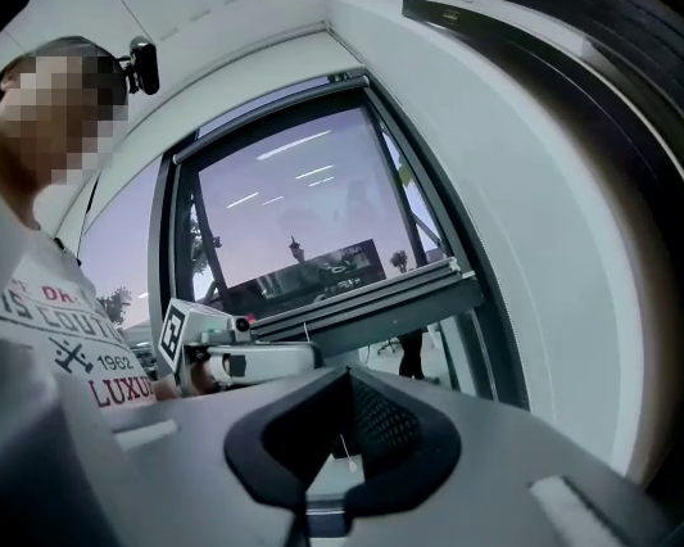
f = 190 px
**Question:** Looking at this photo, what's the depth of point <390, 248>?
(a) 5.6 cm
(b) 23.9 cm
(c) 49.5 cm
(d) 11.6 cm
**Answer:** c

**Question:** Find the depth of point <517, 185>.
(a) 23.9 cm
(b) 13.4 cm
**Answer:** a

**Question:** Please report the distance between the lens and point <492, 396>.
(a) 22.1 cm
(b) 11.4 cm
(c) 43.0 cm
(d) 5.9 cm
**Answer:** c

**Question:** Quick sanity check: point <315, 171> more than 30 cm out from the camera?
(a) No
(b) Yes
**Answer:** b

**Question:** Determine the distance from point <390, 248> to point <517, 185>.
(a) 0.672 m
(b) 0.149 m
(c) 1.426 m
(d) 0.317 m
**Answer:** d

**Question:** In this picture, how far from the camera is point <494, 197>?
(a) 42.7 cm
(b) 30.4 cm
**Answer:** b

